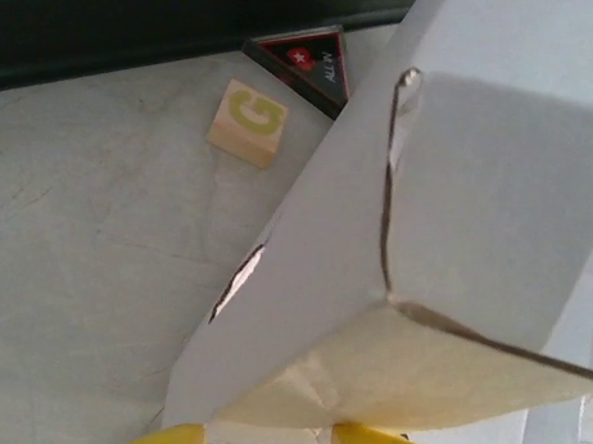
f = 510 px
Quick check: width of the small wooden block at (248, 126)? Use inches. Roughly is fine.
1 inch
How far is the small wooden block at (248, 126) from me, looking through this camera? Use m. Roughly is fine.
0.22 meters
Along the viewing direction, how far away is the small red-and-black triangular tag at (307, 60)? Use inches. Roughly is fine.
10 inches
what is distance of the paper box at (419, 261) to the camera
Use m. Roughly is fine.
0.06 meters
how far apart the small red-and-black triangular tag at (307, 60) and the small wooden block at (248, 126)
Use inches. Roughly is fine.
3 inches
